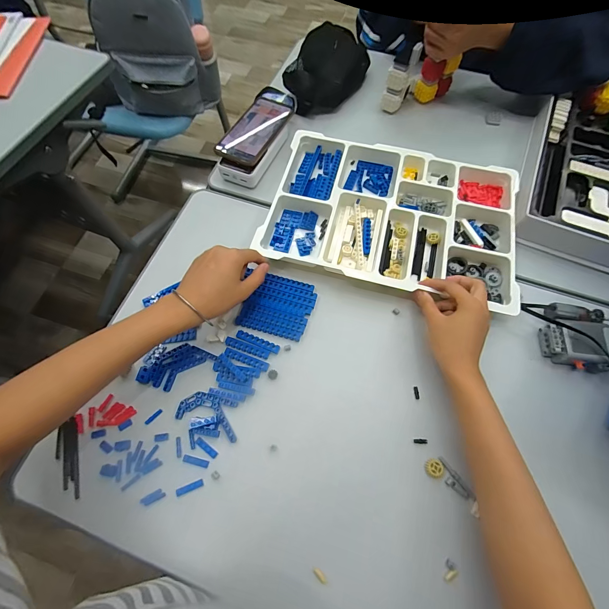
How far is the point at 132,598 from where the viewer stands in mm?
260

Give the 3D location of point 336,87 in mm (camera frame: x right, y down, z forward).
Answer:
(61, -416, 594)

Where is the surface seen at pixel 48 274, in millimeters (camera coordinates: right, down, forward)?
(-985, -115, 1193)

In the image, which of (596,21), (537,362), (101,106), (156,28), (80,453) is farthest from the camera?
(101,106)

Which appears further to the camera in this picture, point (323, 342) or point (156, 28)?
point (156, 28)

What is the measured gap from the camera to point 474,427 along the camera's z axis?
1.126ft

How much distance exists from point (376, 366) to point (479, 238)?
0.859 ft

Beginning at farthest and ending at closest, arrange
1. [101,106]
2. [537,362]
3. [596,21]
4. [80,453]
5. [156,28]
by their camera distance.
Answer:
[101,106] → [156,28] → [596,21] → [537,362] → [80,453]

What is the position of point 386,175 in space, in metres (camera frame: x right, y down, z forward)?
(0.142, -0.222, 0.536)

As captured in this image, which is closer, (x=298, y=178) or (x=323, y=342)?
(x=323, y=342)

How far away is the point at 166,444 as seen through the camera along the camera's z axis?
0.385m

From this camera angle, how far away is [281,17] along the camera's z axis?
1775mm

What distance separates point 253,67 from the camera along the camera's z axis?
1636 mm

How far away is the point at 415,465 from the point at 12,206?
1393 millimetres

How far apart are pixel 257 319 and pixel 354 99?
0.507 m

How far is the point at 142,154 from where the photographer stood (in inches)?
54.70

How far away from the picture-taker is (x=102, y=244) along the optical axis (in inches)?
53.02

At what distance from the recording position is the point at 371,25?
0.748 metres

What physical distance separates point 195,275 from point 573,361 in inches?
19.18

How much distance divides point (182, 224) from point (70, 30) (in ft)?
6.585

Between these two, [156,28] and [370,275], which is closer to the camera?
[370,275]

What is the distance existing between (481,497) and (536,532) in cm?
5.3

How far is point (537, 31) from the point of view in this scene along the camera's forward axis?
53.2 cm
